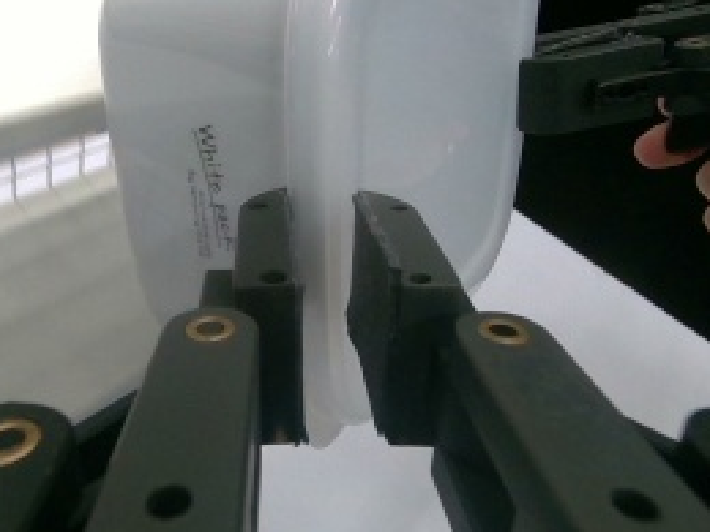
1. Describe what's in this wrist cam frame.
Two dark gripper jaws with brass-coloured bushings come up from the bottom edge, on either side of the rim of a translucent white plastic item with small dark print on it. Another dark mechanism comes in at the upper right, with some fingertips next to it. The background is a pale surface with a black area on the right.
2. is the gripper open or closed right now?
It's partly open, with the jaws on either side of the white plastic rim.
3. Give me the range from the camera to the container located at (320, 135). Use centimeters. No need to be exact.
About 11 centimeters.
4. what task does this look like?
It looks like gripping or handling a white plastic container by its rim.
